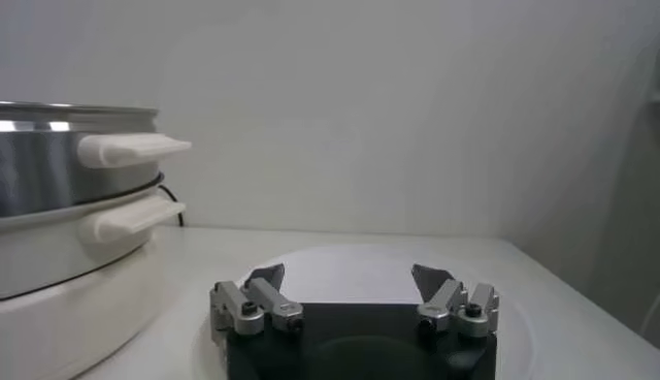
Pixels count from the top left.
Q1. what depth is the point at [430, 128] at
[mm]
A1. 623mm

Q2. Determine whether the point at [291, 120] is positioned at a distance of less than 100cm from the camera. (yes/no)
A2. yes

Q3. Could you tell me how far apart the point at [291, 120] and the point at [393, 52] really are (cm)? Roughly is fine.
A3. 22cm

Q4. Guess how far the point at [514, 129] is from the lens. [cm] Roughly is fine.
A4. 62cm

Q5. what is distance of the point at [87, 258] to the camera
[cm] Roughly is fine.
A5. 27cm

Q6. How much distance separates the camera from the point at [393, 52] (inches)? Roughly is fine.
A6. 23in

